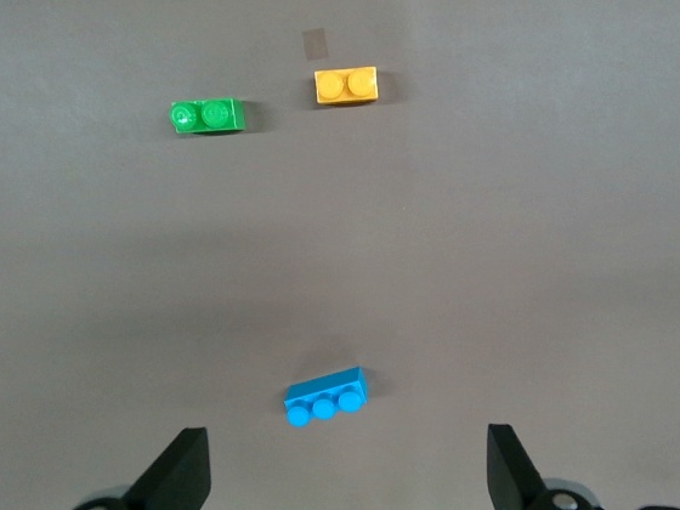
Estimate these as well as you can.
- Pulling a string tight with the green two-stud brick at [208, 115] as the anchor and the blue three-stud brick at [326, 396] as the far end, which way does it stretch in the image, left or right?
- right
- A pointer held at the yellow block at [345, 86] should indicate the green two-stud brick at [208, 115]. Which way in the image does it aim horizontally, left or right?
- left
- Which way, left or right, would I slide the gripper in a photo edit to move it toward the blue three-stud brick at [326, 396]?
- left
